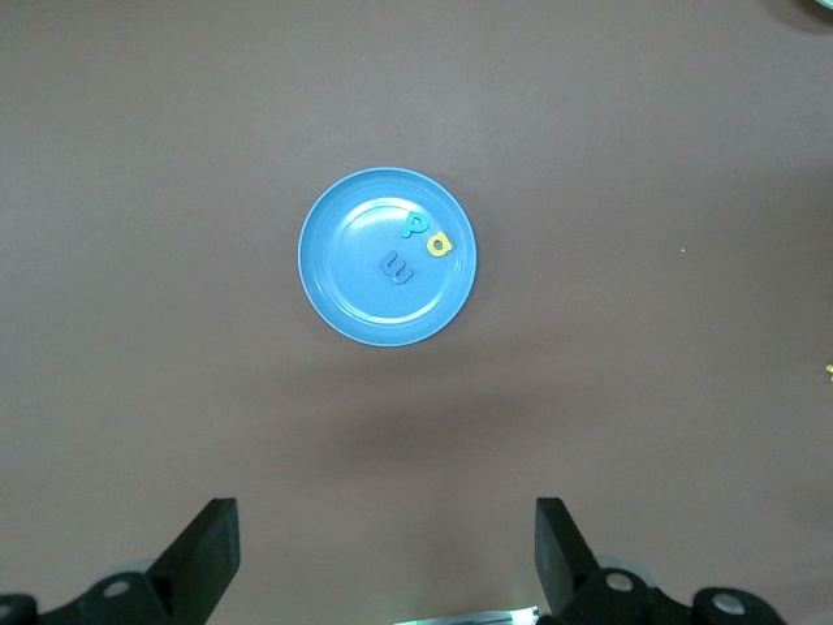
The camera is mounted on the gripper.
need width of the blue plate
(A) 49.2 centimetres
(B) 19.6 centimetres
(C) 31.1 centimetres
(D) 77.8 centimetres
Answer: B
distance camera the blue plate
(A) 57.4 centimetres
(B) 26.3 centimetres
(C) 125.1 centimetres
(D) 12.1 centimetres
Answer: A
